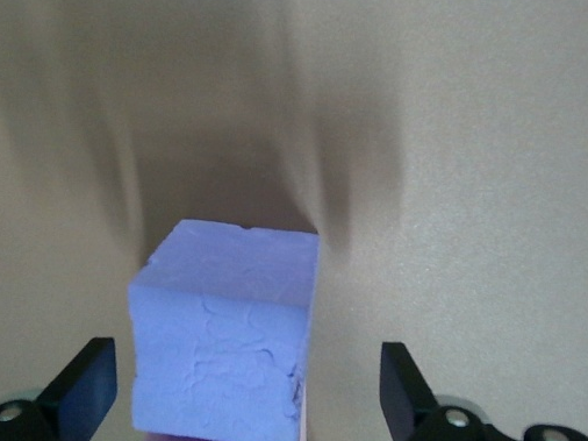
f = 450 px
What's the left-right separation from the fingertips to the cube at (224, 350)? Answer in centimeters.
0.6 left

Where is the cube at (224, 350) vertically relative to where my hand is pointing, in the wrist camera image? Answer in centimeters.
1.4 up

